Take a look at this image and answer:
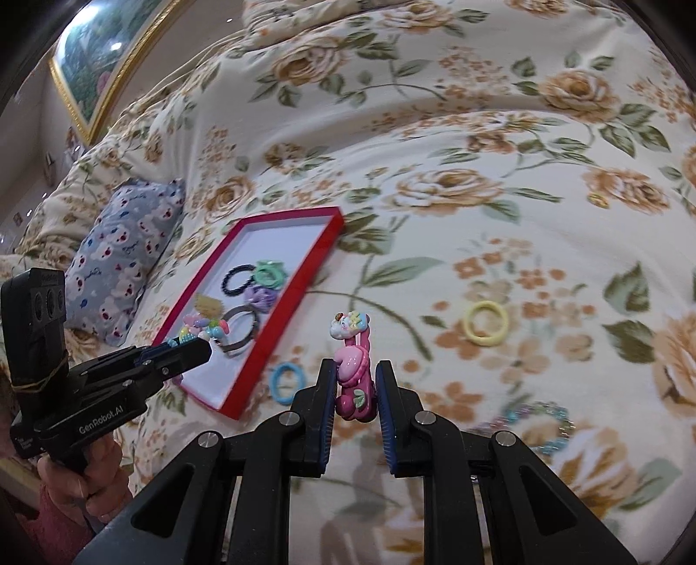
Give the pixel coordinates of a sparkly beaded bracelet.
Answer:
(540, 424)

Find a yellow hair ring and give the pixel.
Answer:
[486,323]

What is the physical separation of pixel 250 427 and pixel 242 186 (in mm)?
585

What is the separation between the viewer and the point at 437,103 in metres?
0.406

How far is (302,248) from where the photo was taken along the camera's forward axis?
13.91 inches

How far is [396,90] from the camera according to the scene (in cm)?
41.3

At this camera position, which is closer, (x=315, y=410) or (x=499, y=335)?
(x=315, y=410)

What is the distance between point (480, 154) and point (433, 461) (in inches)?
16.60

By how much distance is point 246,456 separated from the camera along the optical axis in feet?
0.209

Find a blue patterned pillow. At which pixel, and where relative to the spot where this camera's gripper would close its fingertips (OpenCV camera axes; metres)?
(124, 257), offset (-0.631, -0.147, 0.400)

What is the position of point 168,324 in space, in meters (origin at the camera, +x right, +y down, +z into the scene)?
(-0.281, 0.041, 0.335)

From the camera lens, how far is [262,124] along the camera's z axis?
508 mm

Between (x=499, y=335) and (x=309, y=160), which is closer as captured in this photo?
(x=499, y=335)

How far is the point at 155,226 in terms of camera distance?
0.627 m

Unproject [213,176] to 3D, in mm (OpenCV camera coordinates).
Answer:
(-379, -329, 601)

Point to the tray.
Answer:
[287, 304]

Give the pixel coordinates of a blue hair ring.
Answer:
[287,383]

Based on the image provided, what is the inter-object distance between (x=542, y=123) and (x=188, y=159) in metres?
0.901

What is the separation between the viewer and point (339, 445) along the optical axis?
164 millimetres

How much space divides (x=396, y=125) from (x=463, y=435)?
564mm

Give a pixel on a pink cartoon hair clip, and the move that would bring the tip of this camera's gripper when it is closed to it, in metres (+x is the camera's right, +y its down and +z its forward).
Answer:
(355,370), offset (0.000, -0.005, -0.017)

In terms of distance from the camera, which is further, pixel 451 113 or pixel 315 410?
pixel 451 113

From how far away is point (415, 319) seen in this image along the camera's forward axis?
219 millimetres
